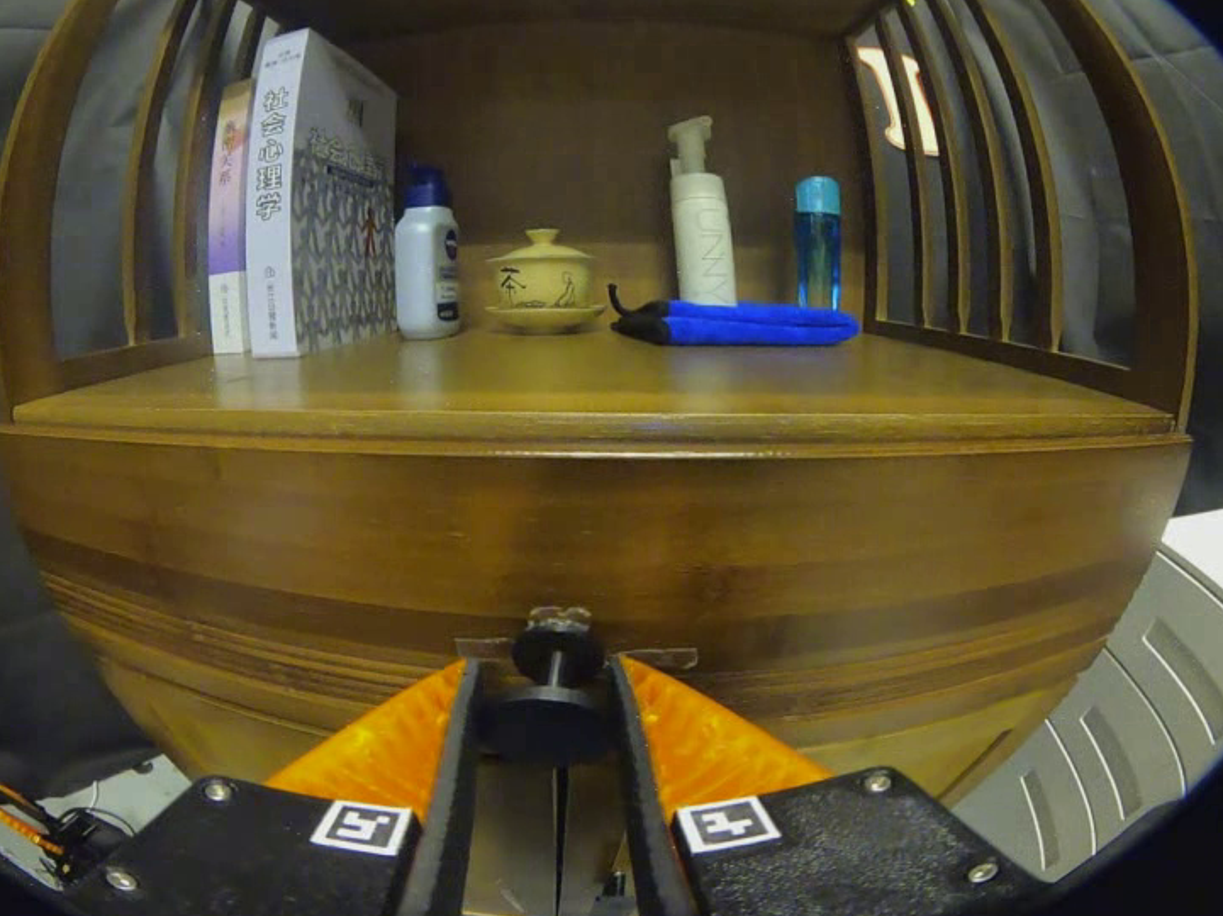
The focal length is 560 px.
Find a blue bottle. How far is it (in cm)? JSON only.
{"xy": [818, 243], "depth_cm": 35.1}
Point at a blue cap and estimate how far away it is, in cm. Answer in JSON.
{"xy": [424, 187], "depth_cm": 33.3}
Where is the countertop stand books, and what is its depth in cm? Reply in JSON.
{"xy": [306, 202], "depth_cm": 28.1}
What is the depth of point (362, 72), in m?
0.314
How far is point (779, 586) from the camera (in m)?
0.153
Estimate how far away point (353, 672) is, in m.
0.177
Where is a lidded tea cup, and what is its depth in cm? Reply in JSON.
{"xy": [543, 282], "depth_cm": 35.1}
